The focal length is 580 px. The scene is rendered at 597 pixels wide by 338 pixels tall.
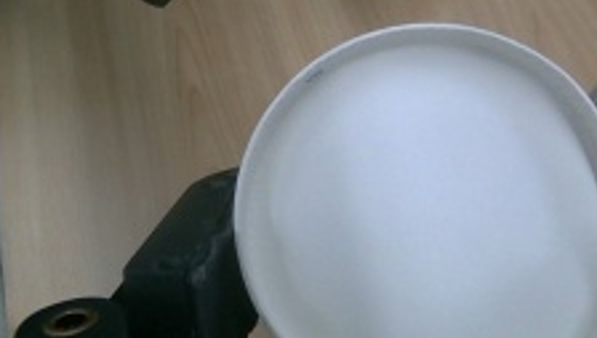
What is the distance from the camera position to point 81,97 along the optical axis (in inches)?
15.26

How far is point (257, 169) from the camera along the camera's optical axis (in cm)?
8.1

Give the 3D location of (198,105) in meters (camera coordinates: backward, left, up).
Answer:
(-0.372, 0.061, 0.040)

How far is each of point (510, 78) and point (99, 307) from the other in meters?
0.061

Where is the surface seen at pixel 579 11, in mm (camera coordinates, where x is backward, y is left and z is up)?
(-360, -184, 103)

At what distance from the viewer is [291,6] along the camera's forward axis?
394 mm

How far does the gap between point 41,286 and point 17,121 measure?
11.2cm

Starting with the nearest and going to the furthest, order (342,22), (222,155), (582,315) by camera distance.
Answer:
1. (582,315)
2. (222,155)
3. (342,22)

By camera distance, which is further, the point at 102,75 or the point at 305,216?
the point at 102,75

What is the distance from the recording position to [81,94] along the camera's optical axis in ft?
1.276

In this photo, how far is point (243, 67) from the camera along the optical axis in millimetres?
379

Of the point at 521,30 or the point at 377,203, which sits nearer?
the point at 377,203

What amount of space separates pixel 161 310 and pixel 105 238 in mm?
292

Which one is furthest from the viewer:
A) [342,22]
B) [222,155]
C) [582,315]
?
[342,22]

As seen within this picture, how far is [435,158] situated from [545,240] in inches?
0.73

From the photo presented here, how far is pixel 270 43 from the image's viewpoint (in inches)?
15.12

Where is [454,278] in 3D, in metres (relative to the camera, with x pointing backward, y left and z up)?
(-0.076, -0.021, -0.015)

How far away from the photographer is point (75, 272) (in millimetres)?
339

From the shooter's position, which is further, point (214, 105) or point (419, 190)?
point (214, 105)

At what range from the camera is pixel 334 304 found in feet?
0.254

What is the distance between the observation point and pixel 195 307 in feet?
0.228

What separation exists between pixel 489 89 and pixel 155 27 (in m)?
0.355
